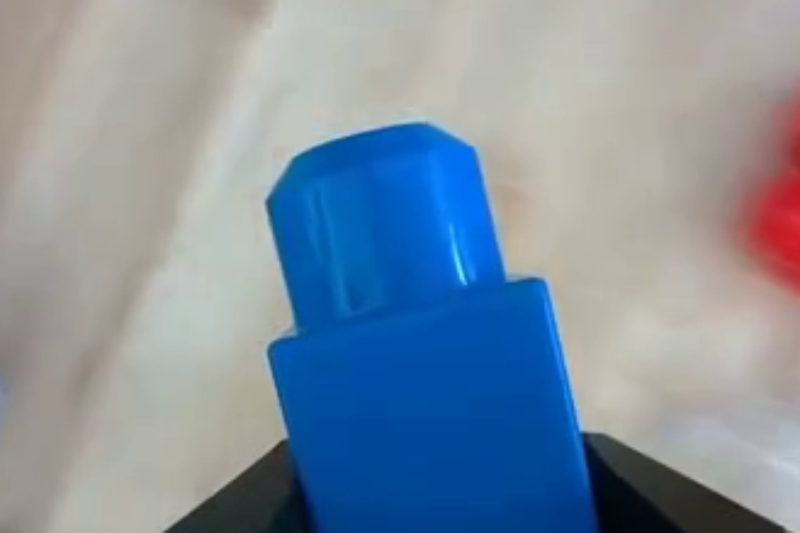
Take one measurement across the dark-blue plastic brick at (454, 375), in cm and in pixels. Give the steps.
Physical size ~ 3.1 cm
Opposite edges: (283, 415), (563, 351)
Apparent size = sqrt((563 - 283)**2 + (415 - 351)**2) = 287 px
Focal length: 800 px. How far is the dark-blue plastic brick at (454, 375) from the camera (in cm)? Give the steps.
Depth = focal length * physical size / apparent size = 800 * 3.1 / 287 = 8.6 cm
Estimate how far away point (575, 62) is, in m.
0.233
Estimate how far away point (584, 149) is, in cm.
23.5
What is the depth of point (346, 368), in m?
0.086
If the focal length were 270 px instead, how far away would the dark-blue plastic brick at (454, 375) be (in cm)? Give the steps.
Depth = focal length * physical size / apparent size = 270 * 3.1 / 287 = 2.9 cm
